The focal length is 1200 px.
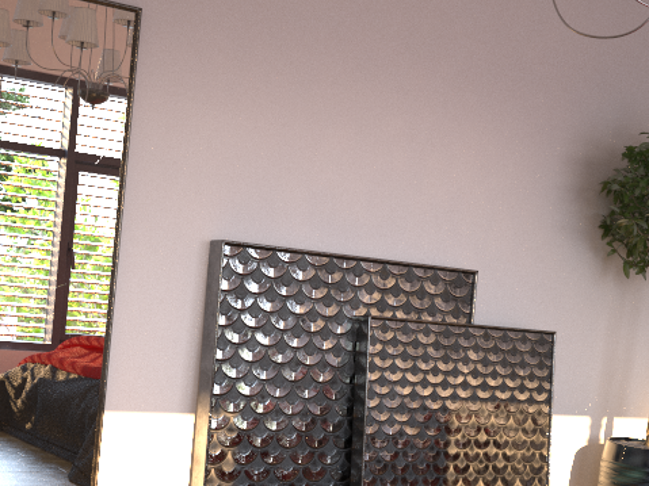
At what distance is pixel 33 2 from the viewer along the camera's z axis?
4.16 metres

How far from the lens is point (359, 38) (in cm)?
489

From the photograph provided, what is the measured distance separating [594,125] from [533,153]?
39cm

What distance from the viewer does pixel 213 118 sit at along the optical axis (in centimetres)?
456

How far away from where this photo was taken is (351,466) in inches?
188

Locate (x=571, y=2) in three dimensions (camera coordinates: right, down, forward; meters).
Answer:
(1.09, -1.06, 5.50)

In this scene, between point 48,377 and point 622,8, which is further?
point 622,8

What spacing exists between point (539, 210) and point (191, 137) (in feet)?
5.77

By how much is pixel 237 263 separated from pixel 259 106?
609mm

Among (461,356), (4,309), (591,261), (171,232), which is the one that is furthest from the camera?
(591,261)

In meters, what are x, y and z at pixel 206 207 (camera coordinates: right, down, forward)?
(-0.44, -0.13, 4.55)

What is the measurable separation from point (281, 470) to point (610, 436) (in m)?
1.96

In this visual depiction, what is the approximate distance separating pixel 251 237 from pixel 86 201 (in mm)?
688

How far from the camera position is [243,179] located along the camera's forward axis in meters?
4.64

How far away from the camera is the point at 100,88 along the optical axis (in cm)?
430

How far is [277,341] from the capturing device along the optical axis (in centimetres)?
463

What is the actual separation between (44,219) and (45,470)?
0.89 metres

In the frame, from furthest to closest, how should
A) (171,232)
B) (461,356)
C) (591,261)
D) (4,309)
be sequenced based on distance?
(591,261) > (461,356) > (171,232) > (4,309)

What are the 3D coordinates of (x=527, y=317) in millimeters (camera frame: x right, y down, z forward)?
(925, 339, 5463)

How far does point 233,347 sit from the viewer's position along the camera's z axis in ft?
14.8

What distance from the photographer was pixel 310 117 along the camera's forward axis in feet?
15.7

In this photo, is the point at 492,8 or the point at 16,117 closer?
the point at 16,117

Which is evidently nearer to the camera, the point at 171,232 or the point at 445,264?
the point at 171,232
